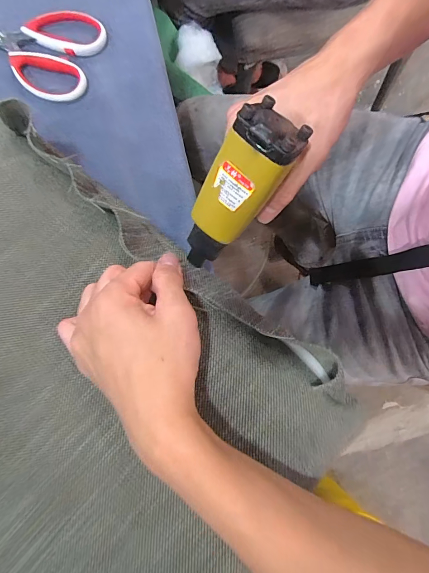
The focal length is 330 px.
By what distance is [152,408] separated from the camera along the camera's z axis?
7.82 inches

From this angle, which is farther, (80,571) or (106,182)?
(106,182)

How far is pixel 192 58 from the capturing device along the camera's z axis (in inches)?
26.30

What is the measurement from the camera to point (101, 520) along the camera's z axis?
0.801 ft

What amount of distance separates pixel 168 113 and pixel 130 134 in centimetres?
4.9

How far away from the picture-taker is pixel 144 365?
0.696ft

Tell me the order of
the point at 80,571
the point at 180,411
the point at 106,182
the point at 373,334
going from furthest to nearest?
1. the point at 373,334
2. the point at 106,182
3. the point at 80,571
4. the point at 180,411

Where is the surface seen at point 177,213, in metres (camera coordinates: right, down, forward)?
(-0.039, -0.076, 0.351)

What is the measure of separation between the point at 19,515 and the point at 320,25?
3.220ft

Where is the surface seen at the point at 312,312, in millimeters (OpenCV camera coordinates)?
(136, 36, 464)

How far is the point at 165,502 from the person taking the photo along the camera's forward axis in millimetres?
247

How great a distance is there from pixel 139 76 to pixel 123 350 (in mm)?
325

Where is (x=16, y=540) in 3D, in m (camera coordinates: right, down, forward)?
(-0.147, 0.187, 0.247)

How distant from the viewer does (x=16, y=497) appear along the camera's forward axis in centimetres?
25.5

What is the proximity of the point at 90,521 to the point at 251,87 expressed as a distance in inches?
45.94

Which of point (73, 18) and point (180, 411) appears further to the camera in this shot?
point (73, 18)

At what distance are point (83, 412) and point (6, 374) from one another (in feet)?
0.232

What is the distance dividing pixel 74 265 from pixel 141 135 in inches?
6.92

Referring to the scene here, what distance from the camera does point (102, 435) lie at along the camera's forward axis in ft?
0.848

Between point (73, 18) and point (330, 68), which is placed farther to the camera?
point (73, 18)

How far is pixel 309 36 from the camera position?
755 mm

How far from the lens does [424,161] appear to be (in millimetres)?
391

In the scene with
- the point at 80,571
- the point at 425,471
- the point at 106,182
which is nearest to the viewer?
the point at 80,571
